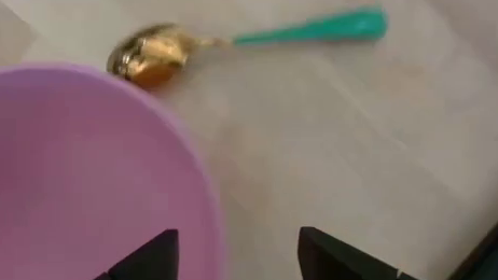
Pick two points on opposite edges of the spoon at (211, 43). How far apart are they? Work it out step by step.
True size ≈ 16.6 cm
Endpoints: (106, 67), (377, 7)
Apparent size = √((377 - 106)² + (67 - 7)²) = 278 px
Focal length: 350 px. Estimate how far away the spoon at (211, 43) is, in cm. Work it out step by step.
Distance = focal length · true size / apparent size = 350 · 16.6 / 278 = 20.9 cm
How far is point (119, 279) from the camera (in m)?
0.069
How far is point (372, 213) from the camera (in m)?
0.205
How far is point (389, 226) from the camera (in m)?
0.205
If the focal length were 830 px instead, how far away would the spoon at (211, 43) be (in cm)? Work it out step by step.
Distance = focal length · true size / apparent size = 830 · 16.6 / 278 = 49.6 cm
